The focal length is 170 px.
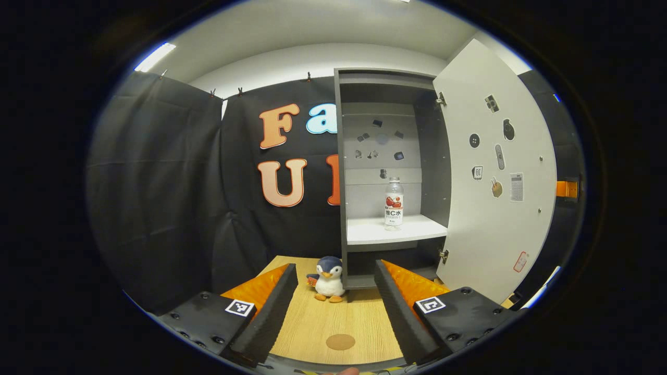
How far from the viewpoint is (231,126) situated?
0.978 m

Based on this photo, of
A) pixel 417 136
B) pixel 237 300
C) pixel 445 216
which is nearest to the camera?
pixel 237 300

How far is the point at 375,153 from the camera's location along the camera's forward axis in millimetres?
762

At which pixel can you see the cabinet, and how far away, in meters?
(341, 172), 0.459 meters

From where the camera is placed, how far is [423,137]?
0.668 m

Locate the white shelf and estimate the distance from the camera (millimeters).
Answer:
(375, 230), 569 millimeters

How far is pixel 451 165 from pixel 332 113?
0.790 meters

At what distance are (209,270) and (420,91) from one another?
151.6cm

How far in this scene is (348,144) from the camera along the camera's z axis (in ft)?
2.535

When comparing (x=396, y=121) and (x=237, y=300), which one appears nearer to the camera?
(x=237, y=300)

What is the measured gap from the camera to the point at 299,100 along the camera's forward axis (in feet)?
3.198

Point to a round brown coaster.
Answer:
(340,341)

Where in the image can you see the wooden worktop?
(318, 323)

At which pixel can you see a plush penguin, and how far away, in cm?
[329,279], 57.3 cm

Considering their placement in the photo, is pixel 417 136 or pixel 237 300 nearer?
pixel 237 300

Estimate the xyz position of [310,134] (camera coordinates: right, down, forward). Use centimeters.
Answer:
(-15.7, -39.1, 97.4)

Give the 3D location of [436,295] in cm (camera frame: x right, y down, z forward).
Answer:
(6.2, 7.3, 6.8)

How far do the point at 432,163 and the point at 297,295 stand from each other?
0.874 metres

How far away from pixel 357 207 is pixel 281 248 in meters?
0.656

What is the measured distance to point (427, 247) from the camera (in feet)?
2.054

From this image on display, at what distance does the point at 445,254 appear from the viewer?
44.4cm

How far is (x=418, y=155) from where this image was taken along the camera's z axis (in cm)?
73.5
